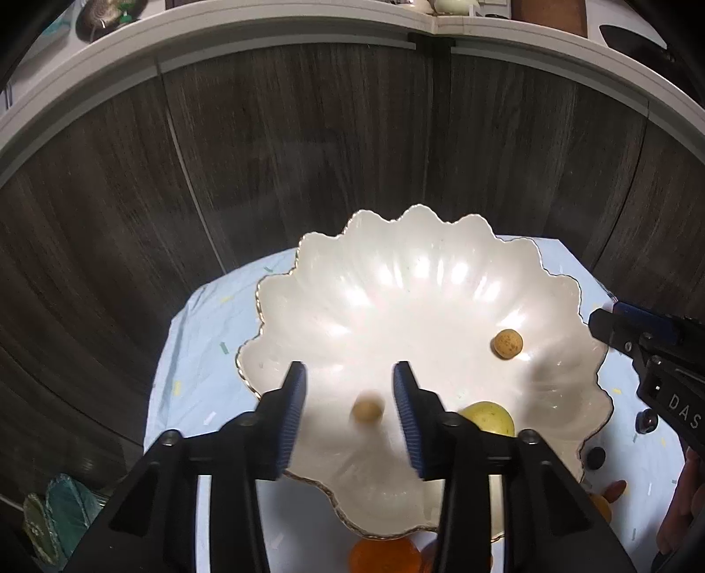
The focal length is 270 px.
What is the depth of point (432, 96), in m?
0.390
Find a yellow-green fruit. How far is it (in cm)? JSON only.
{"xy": [489, 417], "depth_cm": 14.1}
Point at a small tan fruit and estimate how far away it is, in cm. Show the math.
Position in the image: (367, 410)
Opposite edges: (351, 408), (384, 408)
Apparent size = 384 - 351 = 33 px
Actual size: about 2.3 cm
Distance from the camera = focal length * actual size / apparent size = 270 * 2.3 / 33 = 18.8 cm
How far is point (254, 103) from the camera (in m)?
0.245
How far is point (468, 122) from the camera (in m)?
0.371
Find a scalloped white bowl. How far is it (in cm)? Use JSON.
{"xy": [397, 282], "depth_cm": 26.8}
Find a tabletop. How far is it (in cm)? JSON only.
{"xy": [194, 353], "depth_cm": 23.5}
